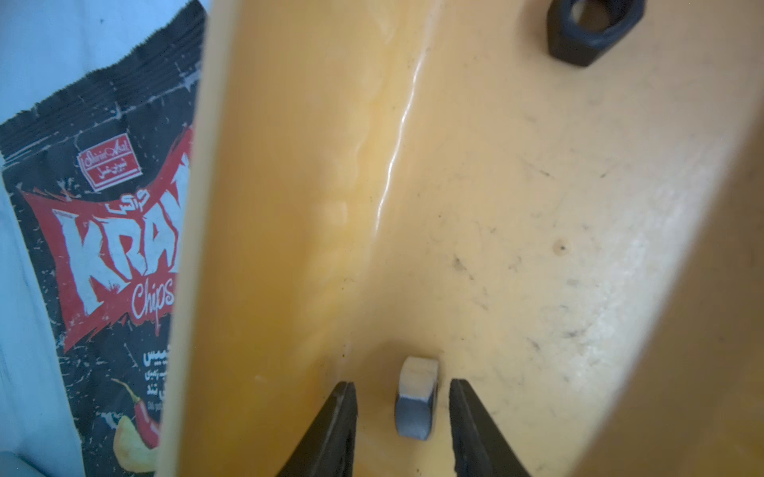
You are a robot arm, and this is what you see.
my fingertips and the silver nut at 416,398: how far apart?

About 9 millimeters straight-line.

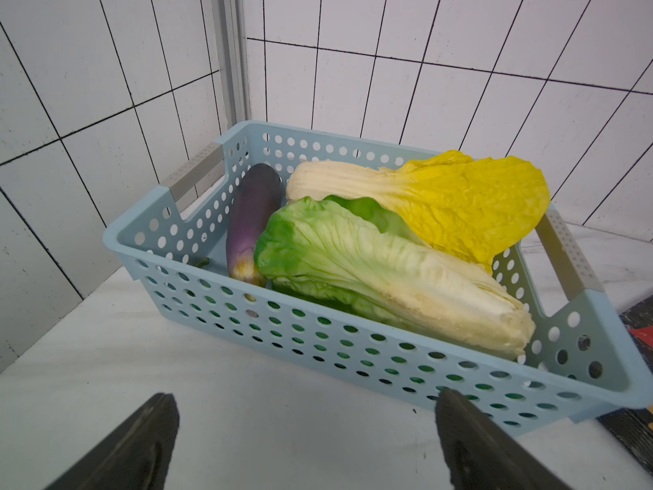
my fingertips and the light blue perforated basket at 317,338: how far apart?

About 64 millimeters straight-line.

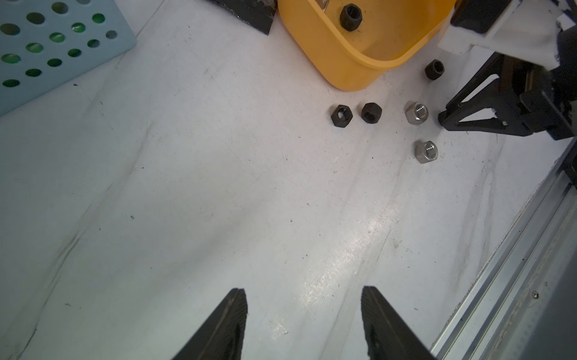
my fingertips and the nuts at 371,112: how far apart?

About 201 millimeters straight-line.

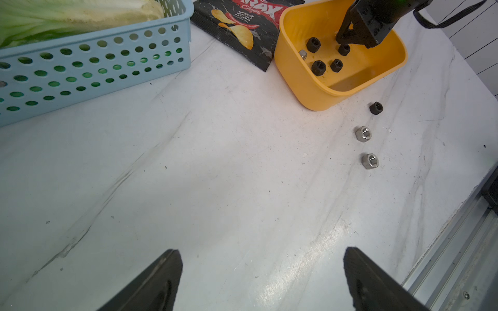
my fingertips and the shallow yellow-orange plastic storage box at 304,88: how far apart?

About 243 millimeters straight-line.

